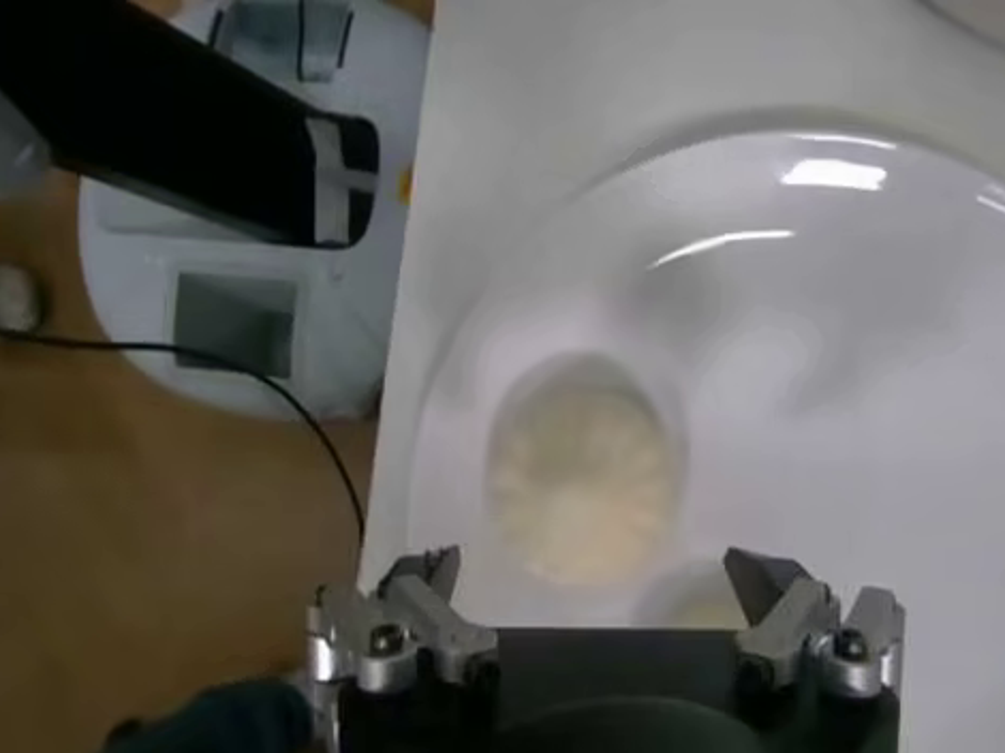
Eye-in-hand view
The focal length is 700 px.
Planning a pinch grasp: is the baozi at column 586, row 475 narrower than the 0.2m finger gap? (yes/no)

yes

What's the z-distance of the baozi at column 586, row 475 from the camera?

Somewhere near 31.1cm.

